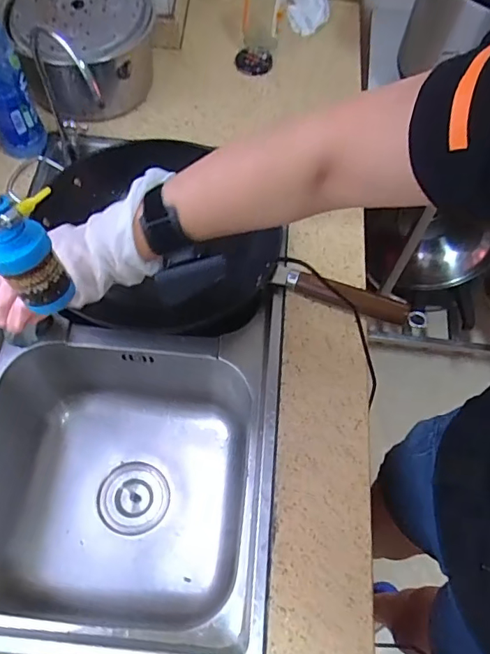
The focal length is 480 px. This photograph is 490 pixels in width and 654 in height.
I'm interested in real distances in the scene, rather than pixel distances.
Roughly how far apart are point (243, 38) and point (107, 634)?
0.972m

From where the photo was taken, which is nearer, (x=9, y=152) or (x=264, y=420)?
(x=264, y=420)

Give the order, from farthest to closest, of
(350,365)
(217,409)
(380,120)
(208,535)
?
(217,409) > (208,535) > (350,365) > (380,120)

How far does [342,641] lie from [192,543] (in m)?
0.294

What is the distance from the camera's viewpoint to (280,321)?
66.2 cm

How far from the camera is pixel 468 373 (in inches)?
60.49

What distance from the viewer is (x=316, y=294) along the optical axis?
67.4 centimetres

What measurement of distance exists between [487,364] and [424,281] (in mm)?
472

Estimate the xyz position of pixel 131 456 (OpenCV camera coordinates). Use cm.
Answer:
(-18.6, 21.6, 76.9)

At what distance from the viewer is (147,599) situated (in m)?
0.634

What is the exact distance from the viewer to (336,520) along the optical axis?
0.527 metres

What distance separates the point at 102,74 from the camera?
2.544ft

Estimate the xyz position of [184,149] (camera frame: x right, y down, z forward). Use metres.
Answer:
(-0.098, -0.279, 0.812)

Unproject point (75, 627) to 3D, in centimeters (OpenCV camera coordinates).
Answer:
(-18.1, 32.0, 47.8)

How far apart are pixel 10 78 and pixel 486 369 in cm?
145.9

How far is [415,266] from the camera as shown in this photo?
124.6 centimetres

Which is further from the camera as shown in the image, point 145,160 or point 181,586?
point 145,160

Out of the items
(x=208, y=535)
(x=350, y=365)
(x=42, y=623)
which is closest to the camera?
(x=42, y=623)

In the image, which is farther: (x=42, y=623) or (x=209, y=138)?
(x=209, y=138)

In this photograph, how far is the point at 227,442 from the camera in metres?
0.762

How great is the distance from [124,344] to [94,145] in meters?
0.374

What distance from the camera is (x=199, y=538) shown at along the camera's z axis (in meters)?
0.702

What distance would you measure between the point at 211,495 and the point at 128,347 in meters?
0.269
